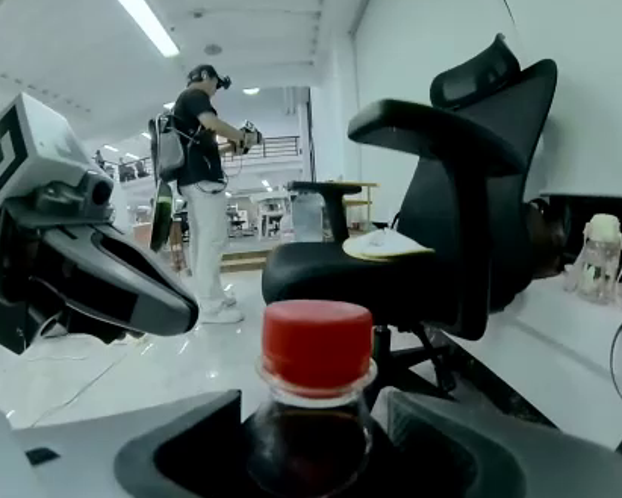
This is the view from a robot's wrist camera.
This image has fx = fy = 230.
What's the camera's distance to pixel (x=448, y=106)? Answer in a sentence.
The scene depth at pixel (x=448, y=106) is 0.71 metres.
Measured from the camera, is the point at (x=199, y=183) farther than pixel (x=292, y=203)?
No
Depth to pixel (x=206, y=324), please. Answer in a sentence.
The distance from the camera to pixel (x=206, y=324) is 1.27 metres.
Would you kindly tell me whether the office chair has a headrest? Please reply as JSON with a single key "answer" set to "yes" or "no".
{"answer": "yes"}
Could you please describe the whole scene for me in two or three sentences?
A gripper in the foreground holds a bottle of dark liquid, with a black office chair just beyond it and another gripper-like device on the left. Further back, someone in a dark T-shirt and light trousers stands wearing headgear and a backpack while holding a device. The setting is a bright indoor space with white walls, a shiny floor and ceiling lights.
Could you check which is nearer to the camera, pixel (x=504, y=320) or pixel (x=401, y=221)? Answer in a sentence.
Checking pixel (x=504, y=320) against pixel (x=401, y=221), the one with less depth is pixel (x=504, y=320).
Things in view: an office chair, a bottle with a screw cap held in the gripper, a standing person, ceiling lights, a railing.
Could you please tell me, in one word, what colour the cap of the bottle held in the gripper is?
Red
